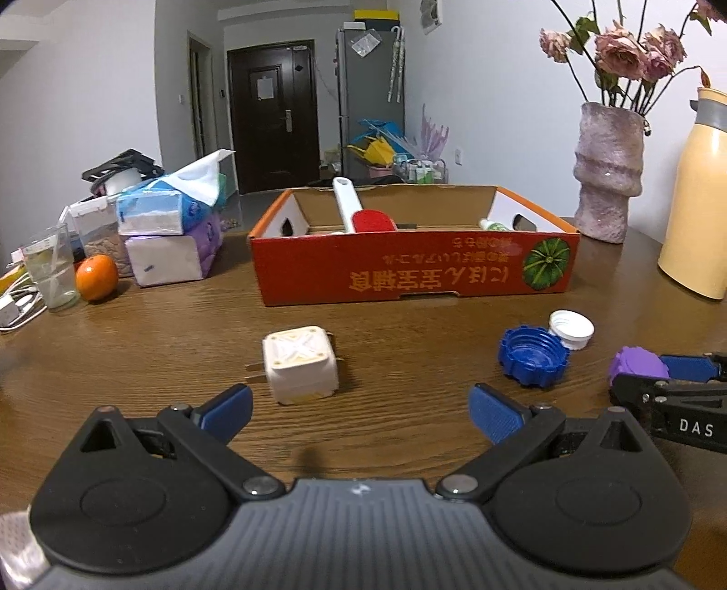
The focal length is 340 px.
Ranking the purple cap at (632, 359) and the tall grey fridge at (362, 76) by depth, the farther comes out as the tall grey fridge.
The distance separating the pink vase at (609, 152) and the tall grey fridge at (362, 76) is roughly 264.2 centimetres.
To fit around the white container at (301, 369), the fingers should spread 4.4 centimetres.
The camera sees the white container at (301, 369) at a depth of 20.1 centimetres.
